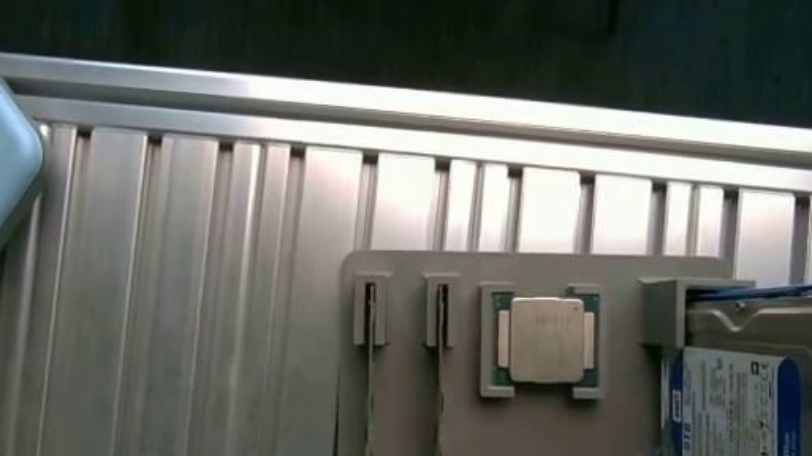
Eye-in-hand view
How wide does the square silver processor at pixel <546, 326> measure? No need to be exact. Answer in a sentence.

Side to side, the width of the square silver processor at pixel <546, 326> is about 37 mm.

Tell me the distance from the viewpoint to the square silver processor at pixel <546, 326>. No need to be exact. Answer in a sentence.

The distance from the camera to the square silver processor at pixel <546, 326> comes out to 317 mm.

